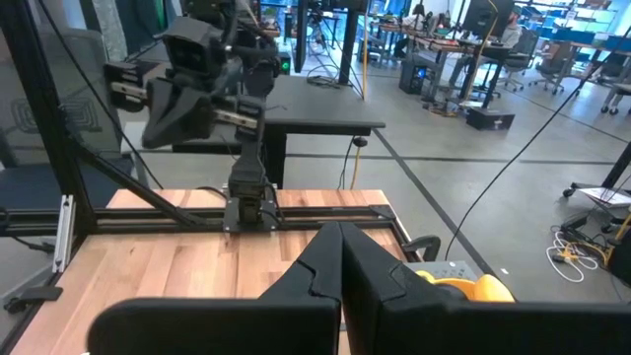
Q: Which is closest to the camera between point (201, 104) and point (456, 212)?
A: Point (201, 104)
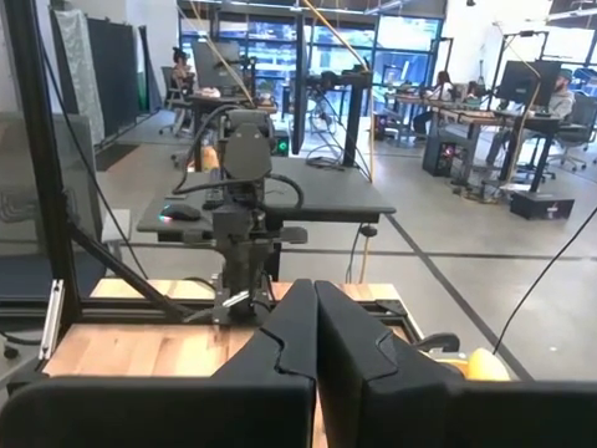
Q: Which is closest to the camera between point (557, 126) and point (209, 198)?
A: Point (209, 198)
